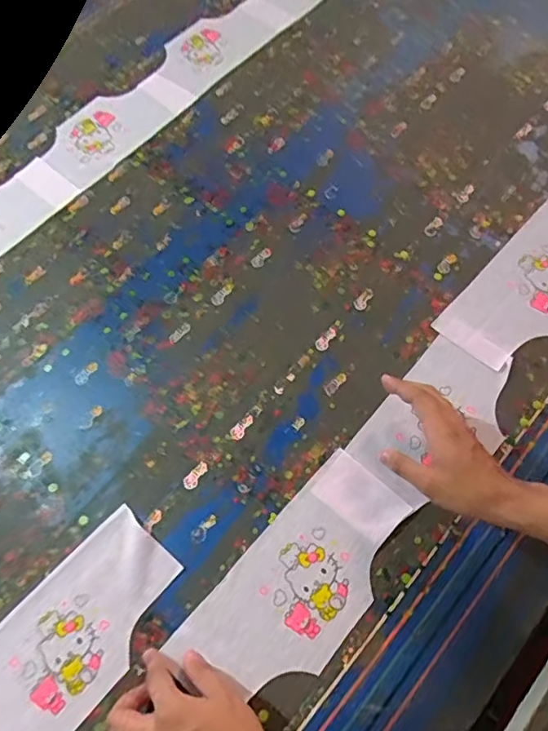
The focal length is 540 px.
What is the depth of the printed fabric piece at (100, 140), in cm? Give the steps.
Opposite edges: (33, 191), (169, 79)
Actual span ≈ 27.7 cm
Apparent span = sqrt((169 - 33)^2 + (191 - 79)^2) = 176 px
Depth = focal length * actual span / apparent span = 540 * 27.7 / 176 = 85.0 cm
